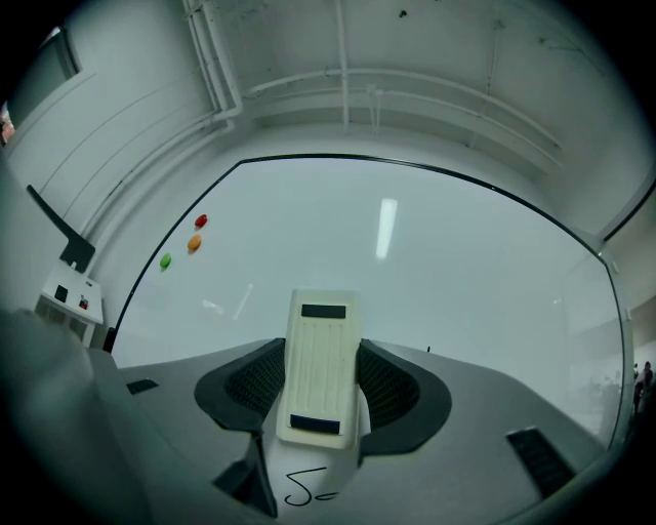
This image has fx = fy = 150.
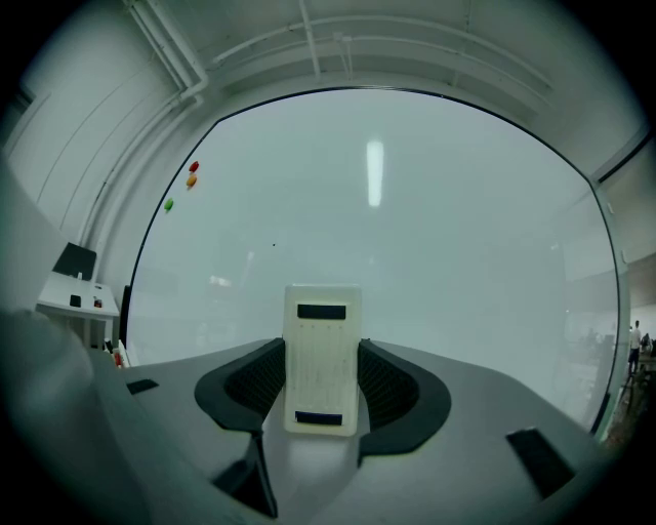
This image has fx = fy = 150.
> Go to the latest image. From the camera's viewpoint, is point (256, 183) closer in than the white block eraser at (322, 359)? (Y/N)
N
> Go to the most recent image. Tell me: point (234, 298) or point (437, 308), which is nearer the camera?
point (437, 308)
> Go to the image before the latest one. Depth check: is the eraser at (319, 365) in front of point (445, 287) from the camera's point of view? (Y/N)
Y
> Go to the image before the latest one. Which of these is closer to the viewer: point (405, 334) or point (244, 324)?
point (405, 334)
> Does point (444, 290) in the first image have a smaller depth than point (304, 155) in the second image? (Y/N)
Y
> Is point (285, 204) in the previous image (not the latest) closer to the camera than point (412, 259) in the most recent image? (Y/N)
N
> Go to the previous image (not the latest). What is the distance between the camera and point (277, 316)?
14.1 centimetres
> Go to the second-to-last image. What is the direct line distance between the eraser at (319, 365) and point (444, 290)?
13.2 centimetres
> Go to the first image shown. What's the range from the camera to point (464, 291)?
12.4 centimetres
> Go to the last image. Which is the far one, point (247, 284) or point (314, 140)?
point (314, 140)
